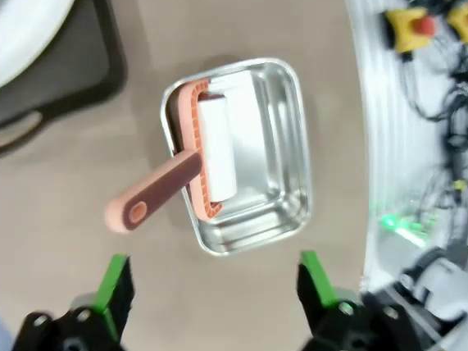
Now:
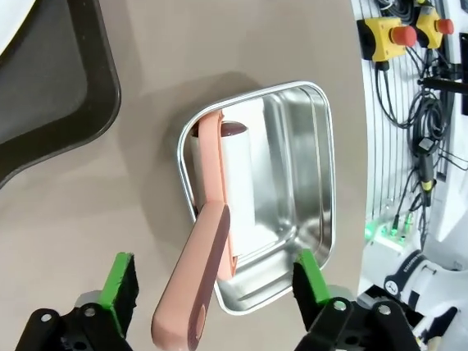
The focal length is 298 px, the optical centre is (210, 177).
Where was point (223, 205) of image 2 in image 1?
[193, 152]
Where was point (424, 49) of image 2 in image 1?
[459, 44]
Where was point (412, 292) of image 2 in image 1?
[424, 288]
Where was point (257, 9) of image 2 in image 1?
[247, 3]
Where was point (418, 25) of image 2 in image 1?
[447, 19]
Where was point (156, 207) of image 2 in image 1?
[158, 160]
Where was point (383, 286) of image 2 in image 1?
[398, 278]
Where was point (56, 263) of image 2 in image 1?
[79, 198]
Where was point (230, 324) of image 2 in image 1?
[224, 277]
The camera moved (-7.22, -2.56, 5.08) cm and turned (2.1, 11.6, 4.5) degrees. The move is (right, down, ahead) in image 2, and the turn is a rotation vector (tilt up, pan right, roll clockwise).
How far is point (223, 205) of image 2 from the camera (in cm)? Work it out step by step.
In image 1: (193, 152)
Lens distortion: small
Corrected for the turn = (193, 152) rotated by (-2.1, -11.6, -4.5) degrees = (130, 166)
Disparity in x = 130 − 223 = -93 px
Pixels from centre = 130 − 210 = -80 px
Depth = (focal length × move right − pixels from centre × move ahead) / disparity = (298 × (-7.22) − (-80) × 5.08) / (-93) = (-2151.56 − (-406.4)) / (-93) = -1745.16 / (-93) = 18.8 cm
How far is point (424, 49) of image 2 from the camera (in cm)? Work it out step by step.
In image 1: (459, 44)
Lens distortion: too large to triangulate
Estimated depth ≈ 55.7 cm
